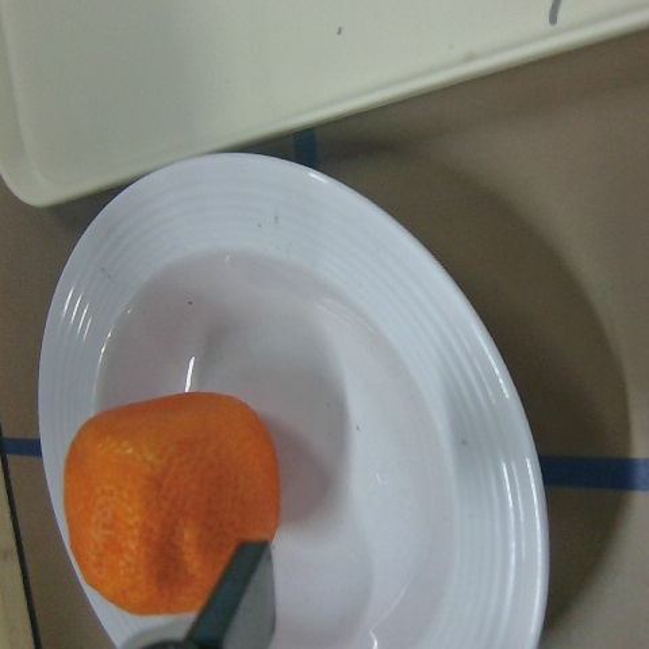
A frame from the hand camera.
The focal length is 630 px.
Query: How far does the TCP still need to travel forward to reach the level of the orange in inches?
Result: Approx. 1.1 in.
Query: From the wrist camera's point of view, how high or low is the orange relative to the gripper's aim in inches?
Result: Up: 0.4 in.
Query: hmm, the orange... left of my hand or right?
Result: Left.
